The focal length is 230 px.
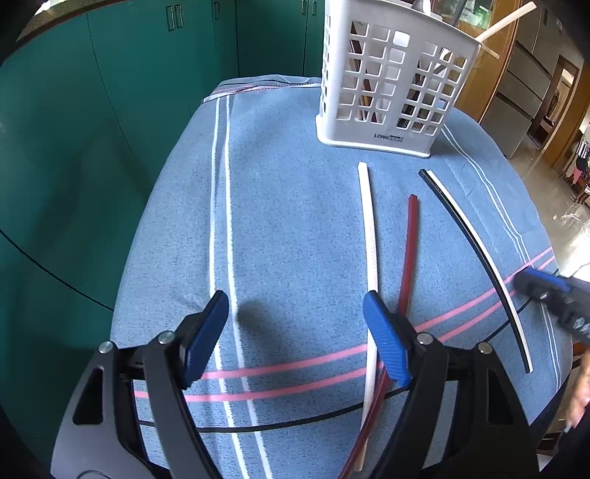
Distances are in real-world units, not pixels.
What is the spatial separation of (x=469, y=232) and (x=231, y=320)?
21.6cm

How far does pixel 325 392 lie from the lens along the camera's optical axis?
10.4cm

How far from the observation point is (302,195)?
0.180 m

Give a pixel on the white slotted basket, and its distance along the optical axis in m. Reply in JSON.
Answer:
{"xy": [391, 85], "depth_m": 0.155}

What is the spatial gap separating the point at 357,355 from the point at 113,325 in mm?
166

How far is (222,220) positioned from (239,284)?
53 mm

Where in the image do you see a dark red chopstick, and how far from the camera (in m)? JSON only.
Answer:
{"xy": [409, 251], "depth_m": 0.156}

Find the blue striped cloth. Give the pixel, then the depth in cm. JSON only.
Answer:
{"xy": [288, 221], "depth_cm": 16.6}

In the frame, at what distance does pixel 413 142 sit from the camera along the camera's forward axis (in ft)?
0.688

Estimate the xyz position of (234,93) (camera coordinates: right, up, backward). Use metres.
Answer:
(-0.085, 0.199, -0.270)

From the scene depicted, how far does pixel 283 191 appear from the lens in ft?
0.596

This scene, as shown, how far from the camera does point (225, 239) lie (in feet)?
0.507

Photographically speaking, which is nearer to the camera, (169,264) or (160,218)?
(169,264)

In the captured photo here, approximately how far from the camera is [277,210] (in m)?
0.170

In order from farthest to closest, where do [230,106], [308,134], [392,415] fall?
[230,106] > [308,134] > [392,415]

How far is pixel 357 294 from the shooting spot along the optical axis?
138mm

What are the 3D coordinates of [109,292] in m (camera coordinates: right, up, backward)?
(-0.459, -0.143, -0.411)

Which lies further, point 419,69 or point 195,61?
point 195,61

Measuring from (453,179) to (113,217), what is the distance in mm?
661

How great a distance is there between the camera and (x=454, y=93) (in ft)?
0.479

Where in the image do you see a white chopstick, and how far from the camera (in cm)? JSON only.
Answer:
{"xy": [369, 236], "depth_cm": 16.1}
